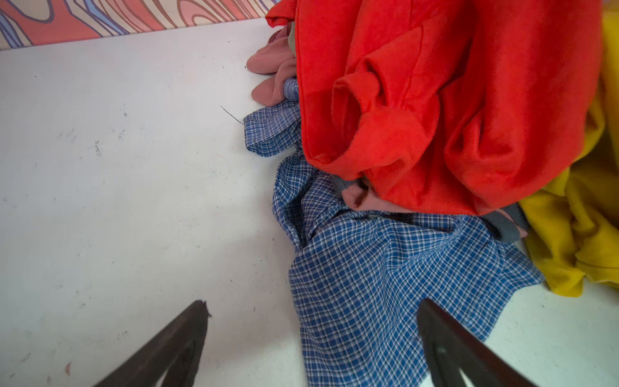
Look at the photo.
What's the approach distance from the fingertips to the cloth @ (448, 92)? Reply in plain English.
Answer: Along where the gripper points, the separation between its tips and the cloth @ (448, 92) is 92 mm.
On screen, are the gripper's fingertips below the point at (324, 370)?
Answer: No.
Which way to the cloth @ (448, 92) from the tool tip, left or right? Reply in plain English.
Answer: In this image, the cloth @ (448, 92) sits on the gripper's right.
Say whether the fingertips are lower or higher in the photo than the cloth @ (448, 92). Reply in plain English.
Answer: In the photo, the fingertips appear lower than the cloth @ (448, 92).
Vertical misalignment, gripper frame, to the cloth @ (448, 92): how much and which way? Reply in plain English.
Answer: Aligning the fingers with the cloth @ (448, 92), as seen in the wrist camera, takes a vertical move of 78 mm up.
